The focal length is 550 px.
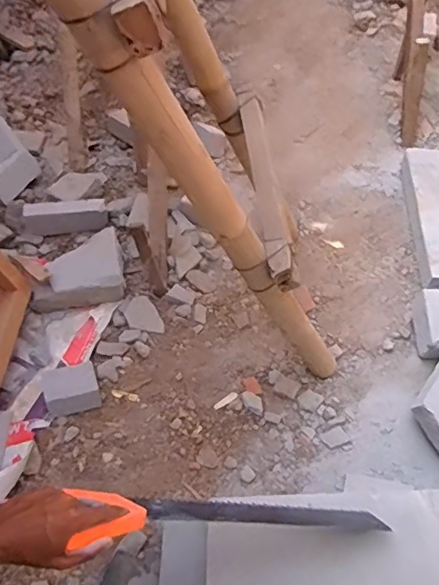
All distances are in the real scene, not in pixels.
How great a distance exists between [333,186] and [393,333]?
544 millimetres

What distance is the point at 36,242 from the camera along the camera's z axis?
152.9cm

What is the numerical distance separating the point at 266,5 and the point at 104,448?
2003 millimetres

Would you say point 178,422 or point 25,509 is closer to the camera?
point 25,509

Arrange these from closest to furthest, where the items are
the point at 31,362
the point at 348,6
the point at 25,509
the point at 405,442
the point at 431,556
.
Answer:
the point at 25,509 < the point at 431,556 < the point at 405,442 < the point at 31,362 < the point at 348,6

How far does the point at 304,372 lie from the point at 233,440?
0.238 metres

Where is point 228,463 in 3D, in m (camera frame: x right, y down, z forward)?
(0.018, 0.362, 1.146)

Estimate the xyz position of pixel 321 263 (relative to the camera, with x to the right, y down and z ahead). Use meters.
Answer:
(0.273, -0.078, 1.474)

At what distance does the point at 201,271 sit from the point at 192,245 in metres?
0.088

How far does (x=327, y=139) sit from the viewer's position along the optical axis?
180.5 cm

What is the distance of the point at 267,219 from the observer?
3.211 ft

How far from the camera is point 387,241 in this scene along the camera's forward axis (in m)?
1.517

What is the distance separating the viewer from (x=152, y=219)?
1449mm

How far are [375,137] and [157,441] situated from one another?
1.231 meters

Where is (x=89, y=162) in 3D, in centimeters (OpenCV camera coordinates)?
(-39.2, -39.3, 170.9)

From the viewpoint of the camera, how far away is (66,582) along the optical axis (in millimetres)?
1004

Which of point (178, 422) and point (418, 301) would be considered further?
point (418, 301)

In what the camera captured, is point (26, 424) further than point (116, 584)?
Yes

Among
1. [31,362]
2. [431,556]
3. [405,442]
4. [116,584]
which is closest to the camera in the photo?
[431,556]

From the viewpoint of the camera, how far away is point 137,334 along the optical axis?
1327 mm

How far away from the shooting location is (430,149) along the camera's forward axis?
1668 millimetres

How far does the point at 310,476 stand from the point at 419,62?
1.202 m

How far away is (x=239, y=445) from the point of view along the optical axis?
45.70 inches
